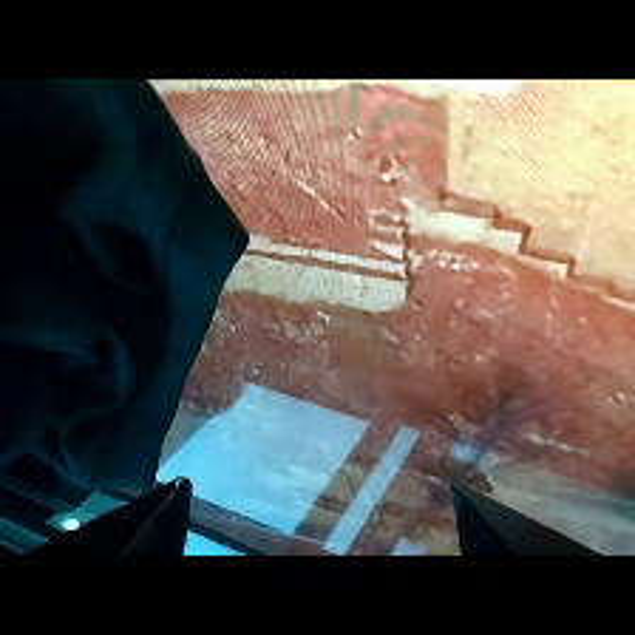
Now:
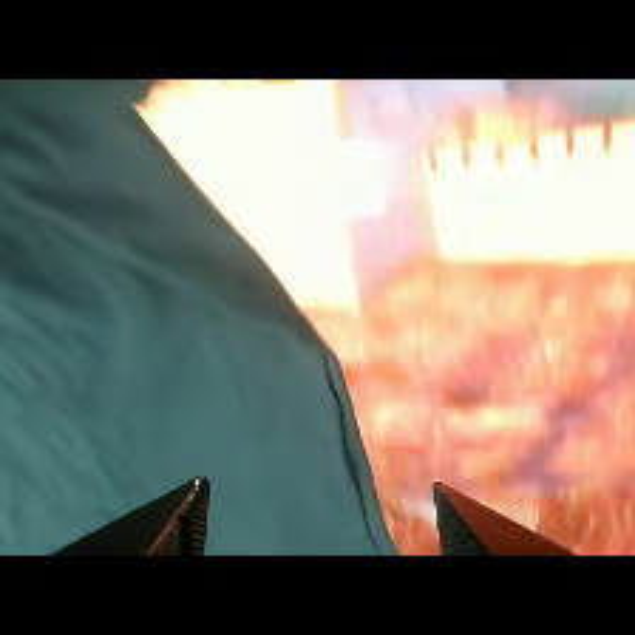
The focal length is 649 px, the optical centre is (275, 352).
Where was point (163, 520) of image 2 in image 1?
on the gripper
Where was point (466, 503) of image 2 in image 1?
on the gripper
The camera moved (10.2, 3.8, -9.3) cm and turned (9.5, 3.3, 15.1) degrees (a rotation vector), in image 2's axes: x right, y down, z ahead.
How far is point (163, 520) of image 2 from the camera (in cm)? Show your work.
Same point in image 1: it moves with the camera, so can't triangulate
Depth by eye ~ 15.9 cm
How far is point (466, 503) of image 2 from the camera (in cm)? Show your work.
Same point in image 1: it moves with the camera, so can't triangulate
Depth by eye ~ 17.0 cm
